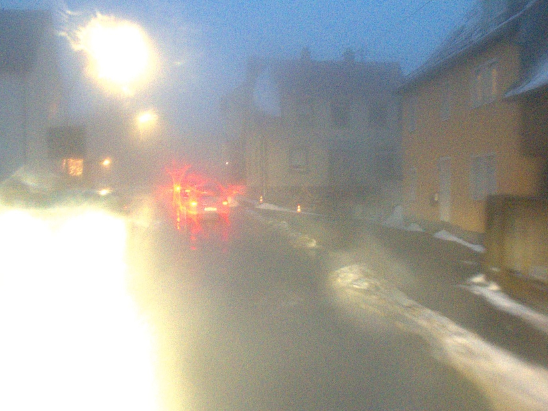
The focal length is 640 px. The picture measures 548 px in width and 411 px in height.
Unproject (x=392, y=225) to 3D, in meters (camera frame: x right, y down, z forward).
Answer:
(5.56, 0.86, 30.04)

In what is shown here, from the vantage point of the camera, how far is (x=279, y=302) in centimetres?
931

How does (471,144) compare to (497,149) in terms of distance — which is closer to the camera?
(497,149)

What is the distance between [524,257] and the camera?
981cm

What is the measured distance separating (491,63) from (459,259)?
6141 mm

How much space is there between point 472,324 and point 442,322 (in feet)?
1.29

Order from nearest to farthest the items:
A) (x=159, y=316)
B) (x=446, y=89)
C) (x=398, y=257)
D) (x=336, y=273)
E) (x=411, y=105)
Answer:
(x=159, y=316), (x=336, y=273), (x=398, y=257), (x=446, y=89), (x=411, y=105)

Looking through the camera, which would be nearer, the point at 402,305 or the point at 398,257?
the point at 402,305

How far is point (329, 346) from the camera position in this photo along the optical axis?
676 centimetres

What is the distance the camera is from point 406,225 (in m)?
29.0

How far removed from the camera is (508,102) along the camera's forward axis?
1736 cm

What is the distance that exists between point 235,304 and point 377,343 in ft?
8.36

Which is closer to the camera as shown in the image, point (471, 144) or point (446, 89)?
point (471, 144)

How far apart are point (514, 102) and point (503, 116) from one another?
97 centimetres

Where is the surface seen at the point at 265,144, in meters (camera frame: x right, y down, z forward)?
(-0.53, -3.54, 39.45)

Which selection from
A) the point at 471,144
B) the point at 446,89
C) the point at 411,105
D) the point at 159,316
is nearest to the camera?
the point at 159,316

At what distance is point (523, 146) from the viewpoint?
17132 mm

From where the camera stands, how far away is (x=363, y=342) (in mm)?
6882

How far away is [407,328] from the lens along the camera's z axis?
24.7 feet

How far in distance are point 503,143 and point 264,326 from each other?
13.1m

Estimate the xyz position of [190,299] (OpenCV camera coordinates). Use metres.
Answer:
(-1.18, 1.27, 9.22)

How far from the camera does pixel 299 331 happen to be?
7.37 meters

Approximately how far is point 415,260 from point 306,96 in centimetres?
2583
